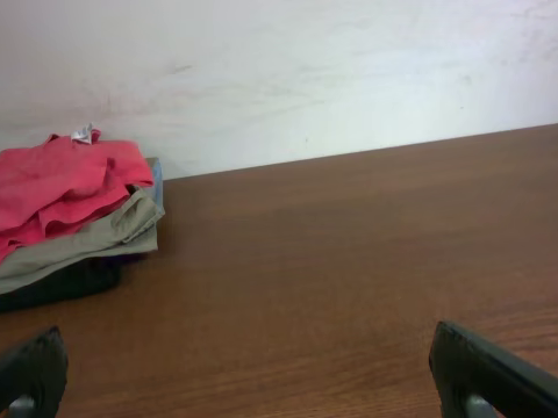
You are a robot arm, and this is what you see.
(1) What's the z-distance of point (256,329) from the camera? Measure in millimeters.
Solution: 324
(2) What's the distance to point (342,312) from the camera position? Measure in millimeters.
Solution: 335
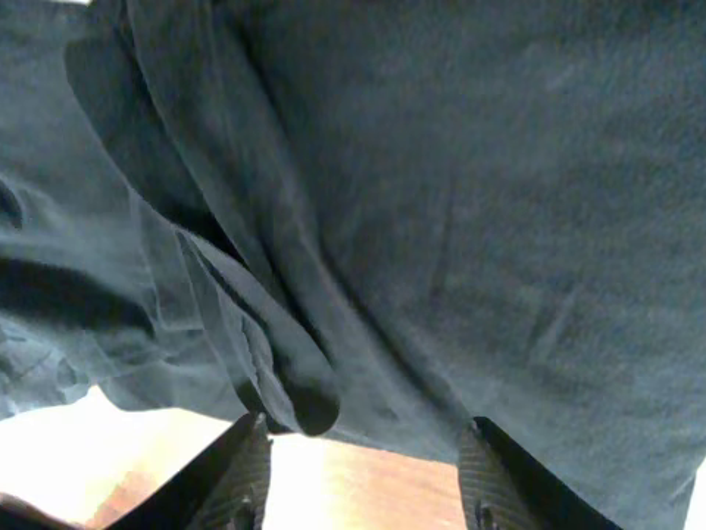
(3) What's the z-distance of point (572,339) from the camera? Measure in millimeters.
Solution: 181
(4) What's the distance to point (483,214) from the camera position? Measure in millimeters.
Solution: 176
